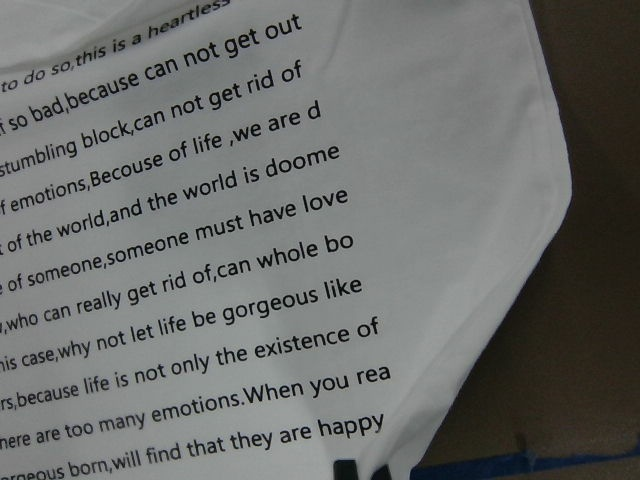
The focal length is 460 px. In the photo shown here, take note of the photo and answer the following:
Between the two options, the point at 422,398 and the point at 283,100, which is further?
the point at 283,100

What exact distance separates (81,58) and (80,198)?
0.079m

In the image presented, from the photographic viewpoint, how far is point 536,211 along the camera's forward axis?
21.1cm

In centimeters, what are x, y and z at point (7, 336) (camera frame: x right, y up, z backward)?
(-18.4, -5.8, -27.0)

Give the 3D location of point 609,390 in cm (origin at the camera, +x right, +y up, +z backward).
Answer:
(13.0, -6.9, -20.9)

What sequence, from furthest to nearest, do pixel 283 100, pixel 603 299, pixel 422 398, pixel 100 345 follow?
pixel 100 345 > pixel 283 100 > pixel 603 299 > pixel 422 398

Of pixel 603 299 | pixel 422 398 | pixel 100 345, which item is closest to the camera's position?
pixel 422 398

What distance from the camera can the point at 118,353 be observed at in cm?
25.4

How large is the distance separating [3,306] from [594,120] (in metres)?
0.330

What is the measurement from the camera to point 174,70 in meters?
0.247

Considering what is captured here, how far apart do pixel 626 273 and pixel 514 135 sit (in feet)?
0.261

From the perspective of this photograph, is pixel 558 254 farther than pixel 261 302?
No

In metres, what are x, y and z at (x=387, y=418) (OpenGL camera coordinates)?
(0.032, -0.087, -0.224)

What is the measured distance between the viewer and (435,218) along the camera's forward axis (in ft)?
0.723

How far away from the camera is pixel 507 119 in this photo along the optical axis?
0.698ft

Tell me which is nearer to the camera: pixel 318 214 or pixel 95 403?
pixel 318 214

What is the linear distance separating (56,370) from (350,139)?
0.686 ft

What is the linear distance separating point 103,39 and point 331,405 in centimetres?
23.3

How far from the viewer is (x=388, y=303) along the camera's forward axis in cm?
22.4

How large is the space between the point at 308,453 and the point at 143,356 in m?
0.102

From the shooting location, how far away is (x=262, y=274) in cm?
23.7

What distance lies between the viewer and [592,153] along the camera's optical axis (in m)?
0.209

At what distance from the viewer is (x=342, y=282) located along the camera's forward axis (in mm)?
229
